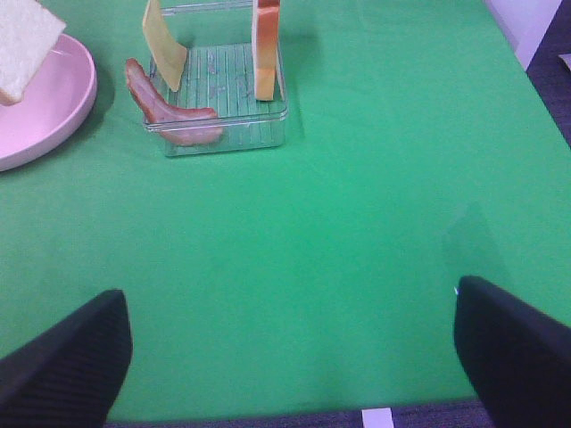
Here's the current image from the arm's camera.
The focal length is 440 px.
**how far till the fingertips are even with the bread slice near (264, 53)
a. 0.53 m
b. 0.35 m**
b

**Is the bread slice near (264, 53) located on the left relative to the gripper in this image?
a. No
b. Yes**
b

